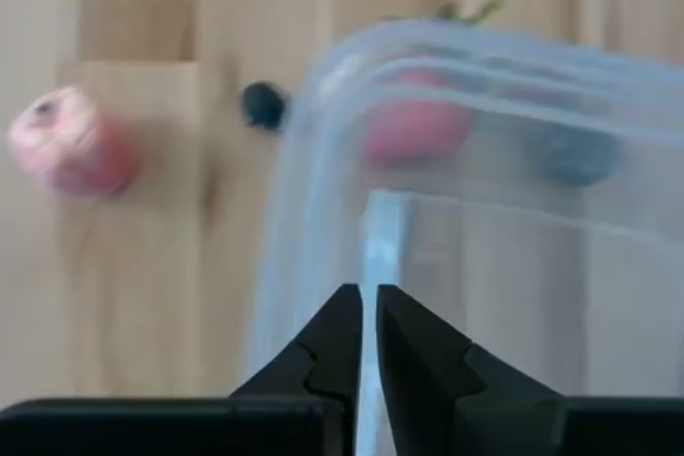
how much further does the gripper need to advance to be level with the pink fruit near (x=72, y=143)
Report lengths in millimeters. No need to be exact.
37 mm
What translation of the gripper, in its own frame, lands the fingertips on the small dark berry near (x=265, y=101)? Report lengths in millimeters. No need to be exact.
left: 32 mm, up: 45 mm and forward: 50 mm
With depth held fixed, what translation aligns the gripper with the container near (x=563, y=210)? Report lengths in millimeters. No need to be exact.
right: 69 mm and up: 8 mm
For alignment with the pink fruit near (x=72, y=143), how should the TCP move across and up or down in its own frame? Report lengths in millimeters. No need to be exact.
left: 88 mm and up: 34 mm
